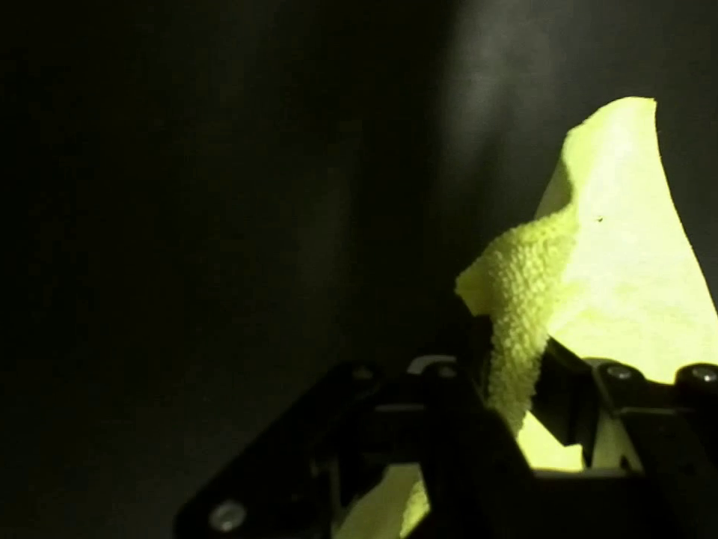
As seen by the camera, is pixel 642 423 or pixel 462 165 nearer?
pixel 642 423

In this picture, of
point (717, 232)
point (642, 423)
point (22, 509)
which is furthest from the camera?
point (22, 509)

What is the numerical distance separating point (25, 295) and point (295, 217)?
0.204 m

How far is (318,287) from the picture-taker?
39.0 cm

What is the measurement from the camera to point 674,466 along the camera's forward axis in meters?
0.084

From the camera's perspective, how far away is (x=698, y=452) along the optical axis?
8.8 cm

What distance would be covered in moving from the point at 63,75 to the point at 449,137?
0.295m

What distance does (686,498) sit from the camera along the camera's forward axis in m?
0.076

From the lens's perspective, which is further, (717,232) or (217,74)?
(217,74)

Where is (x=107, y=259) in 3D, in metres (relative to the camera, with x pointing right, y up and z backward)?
(-0.181, 0.007, -0.413)

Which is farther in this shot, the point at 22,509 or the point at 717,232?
the point at 22,509

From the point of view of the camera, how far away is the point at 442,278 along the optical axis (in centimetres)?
37.9

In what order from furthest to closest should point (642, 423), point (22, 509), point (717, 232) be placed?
point (22, 509), point (717, 232), point (642, 423)

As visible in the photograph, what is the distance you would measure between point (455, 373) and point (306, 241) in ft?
0.917

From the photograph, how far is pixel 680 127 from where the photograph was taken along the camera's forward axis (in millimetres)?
372

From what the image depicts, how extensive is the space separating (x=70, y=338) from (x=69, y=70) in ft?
0.661

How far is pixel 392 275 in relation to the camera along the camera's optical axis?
15.05 inches

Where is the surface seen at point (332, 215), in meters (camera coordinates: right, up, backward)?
(-0.018, 0.038, -0.395)

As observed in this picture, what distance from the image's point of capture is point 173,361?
398 millimetres

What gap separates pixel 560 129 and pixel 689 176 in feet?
0.310

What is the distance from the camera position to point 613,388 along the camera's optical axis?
4.62 inches

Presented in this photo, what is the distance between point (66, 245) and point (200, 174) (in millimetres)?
110

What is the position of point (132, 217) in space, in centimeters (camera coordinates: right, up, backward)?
(-16.4, 3.8, -41.5)
